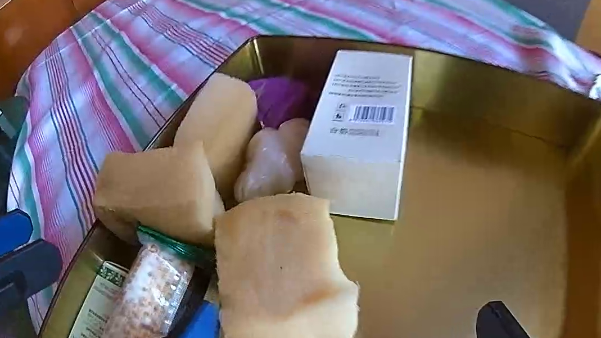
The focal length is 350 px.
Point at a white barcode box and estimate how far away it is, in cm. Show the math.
Position in the image: (353, 151)
Opposite edges: (310, 127), (406, 139)
Span in the image = √((406 − 310)² + (139 − 127)²) = 97 px
Actual span ≈ 4.9 cm
Depth = focal length × actual span ÷ span in the image = 350 × 4.9 ÷ 97 = 17.7 cm
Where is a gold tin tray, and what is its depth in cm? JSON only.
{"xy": [522, 211], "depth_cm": 19.9}
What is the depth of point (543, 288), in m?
0.17
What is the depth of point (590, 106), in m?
0.19
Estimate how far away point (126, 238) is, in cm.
15.3
